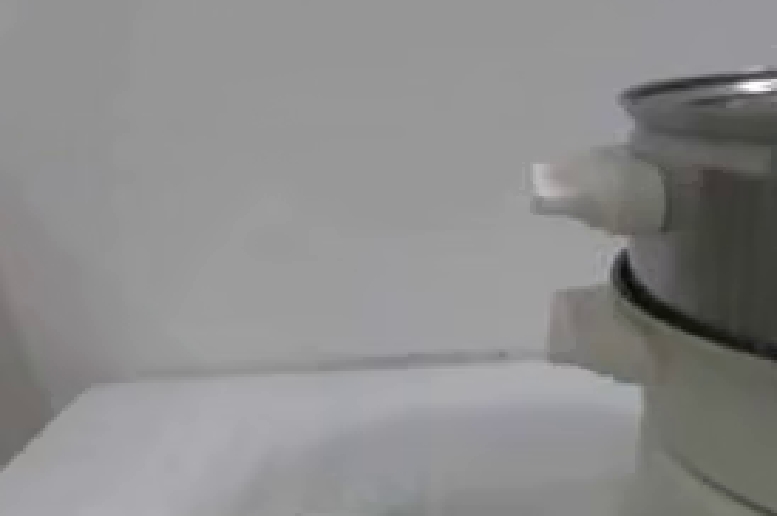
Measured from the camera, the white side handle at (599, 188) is 0.325 m away.
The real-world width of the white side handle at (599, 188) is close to 0.045 m.
